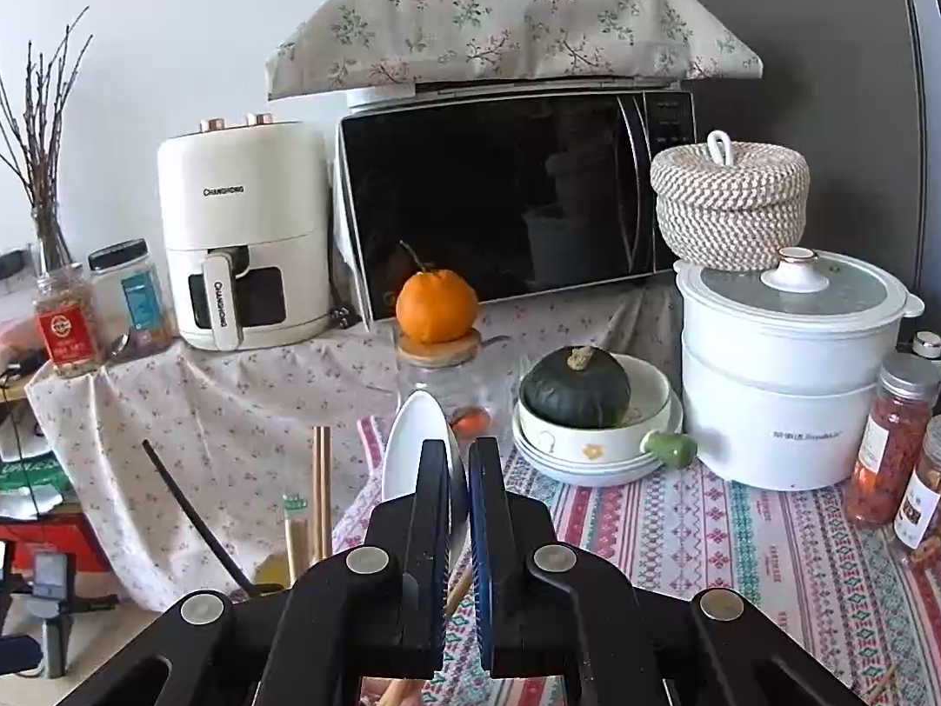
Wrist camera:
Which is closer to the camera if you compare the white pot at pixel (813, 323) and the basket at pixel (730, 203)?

The white pot.

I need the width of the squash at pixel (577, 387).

0.104 m.

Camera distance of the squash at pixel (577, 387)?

0.471 m.

